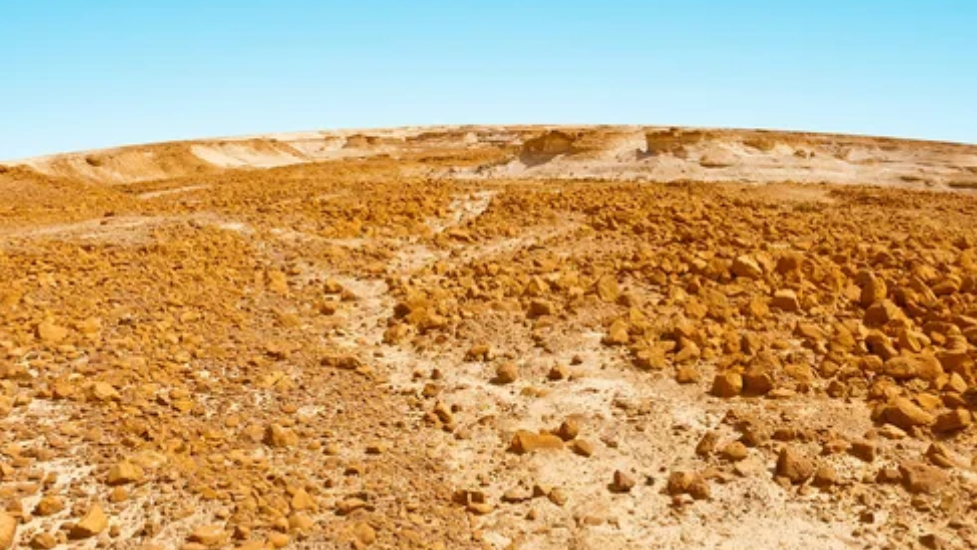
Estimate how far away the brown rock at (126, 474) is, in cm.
447.7
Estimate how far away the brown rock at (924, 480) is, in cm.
488.7
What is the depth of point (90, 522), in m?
4.090
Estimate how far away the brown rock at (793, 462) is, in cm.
503.7
